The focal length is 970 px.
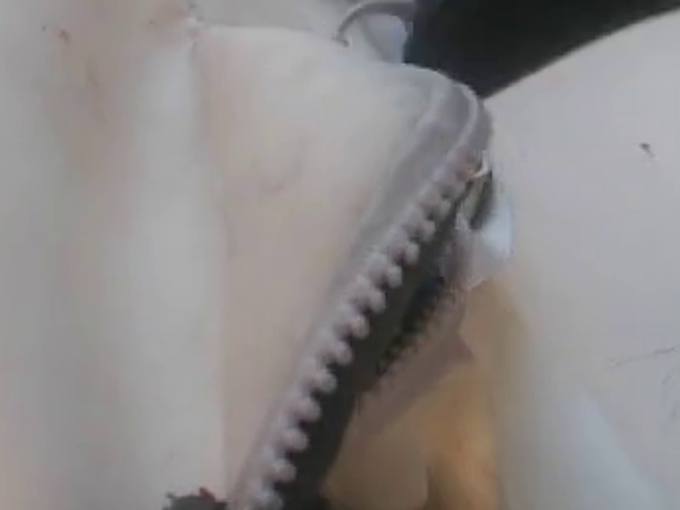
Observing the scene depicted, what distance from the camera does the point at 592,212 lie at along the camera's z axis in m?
0.377

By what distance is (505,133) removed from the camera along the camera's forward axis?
1.272 feet

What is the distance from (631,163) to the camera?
0.393 m

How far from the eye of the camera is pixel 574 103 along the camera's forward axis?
404 mm

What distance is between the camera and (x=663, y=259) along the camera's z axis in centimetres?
37.4

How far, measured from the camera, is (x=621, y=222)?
37.8 centimetres

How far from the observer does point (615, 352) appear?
35.1 centimetres

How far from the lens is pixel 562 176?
1.257 feet

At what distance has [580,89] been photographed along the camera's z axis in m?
0.408
